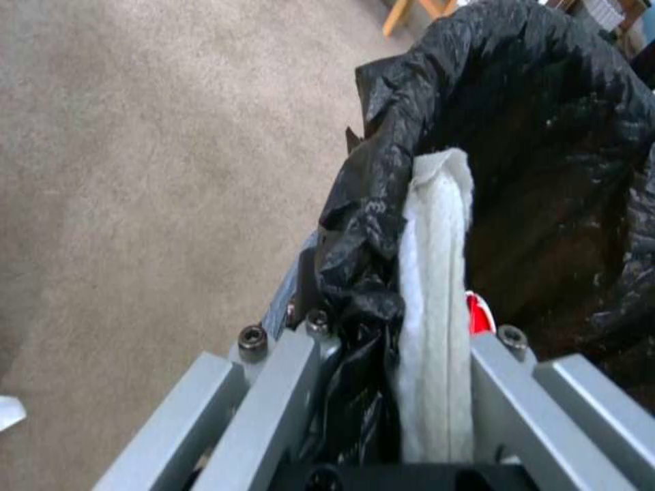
which nearer the point at (369, 442) vs the point at (20, 423) - The point at (369, 442).
which nearer the point at (604, 89) vs the point at (42, 419) - The point at (604, 89).
which nearer the point at (401, 384) vs the point at (205, 431) - The point at (205, 431).
distance from camera to the point at (374, 268) - 4.0 in.
the point at (20, 423) distance from the point at (205, 431) - 17.5 in.
spatial distance the point at (401, 384) to the point at (369, 442) - 0.6 in.
d(the point at (374, 268), the point at (42, 419)) - 18.0 in.
